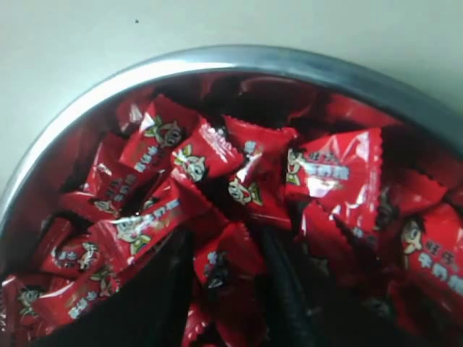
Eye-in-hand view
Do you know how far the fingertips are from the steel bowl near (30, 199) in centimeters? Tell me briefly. 9.7 centimetres, roughly.
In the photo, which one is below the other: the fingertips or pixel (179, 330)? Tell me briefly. In the photo, pixel (179, 330) is below the fingertips.
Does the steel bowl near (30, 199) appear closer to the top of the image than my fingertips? Yes.
